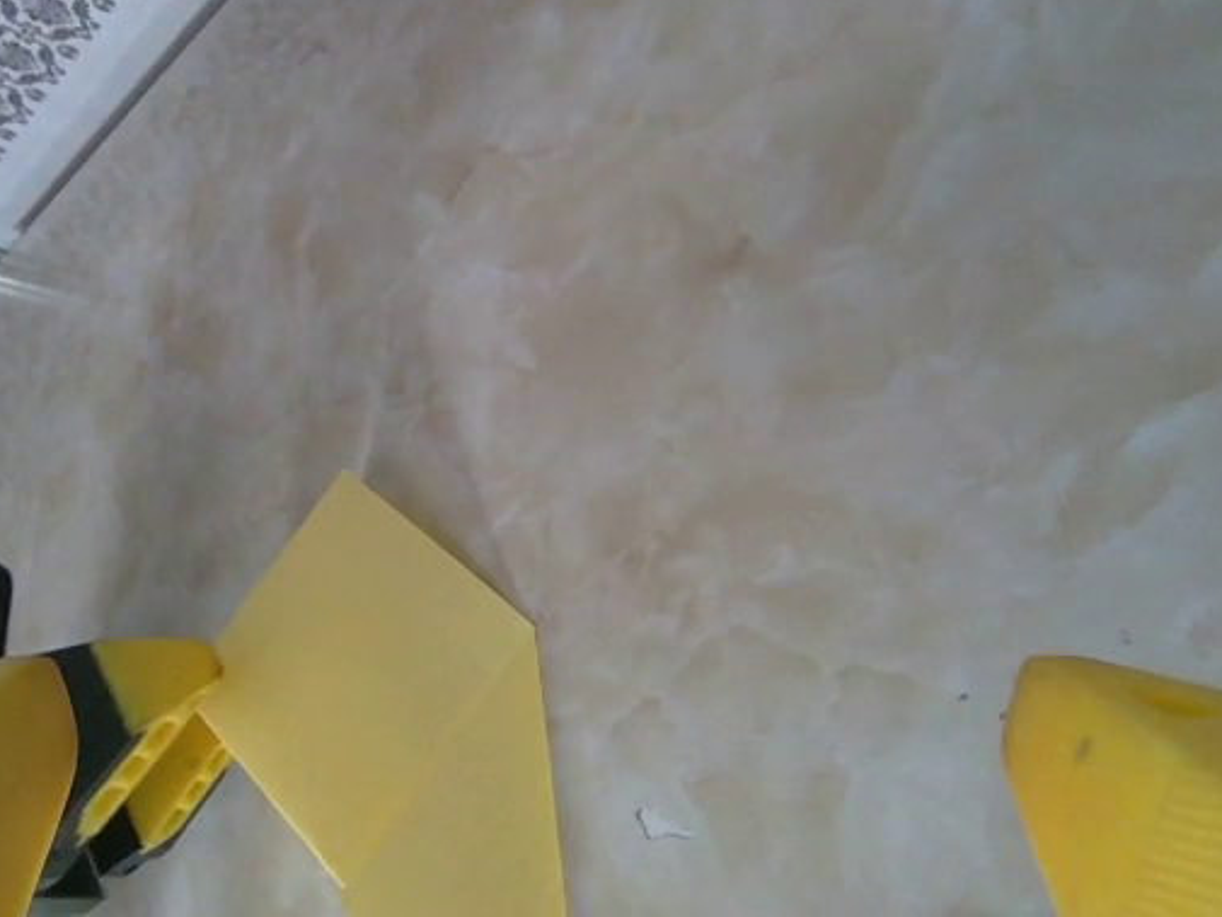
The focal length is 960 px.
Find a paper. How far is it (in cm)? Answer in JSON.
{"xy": [376, 700], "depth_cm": 30.9}
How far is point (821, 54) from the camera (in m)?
0.267
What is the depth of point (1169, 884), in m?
0.072
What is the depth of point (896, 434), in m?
0.224
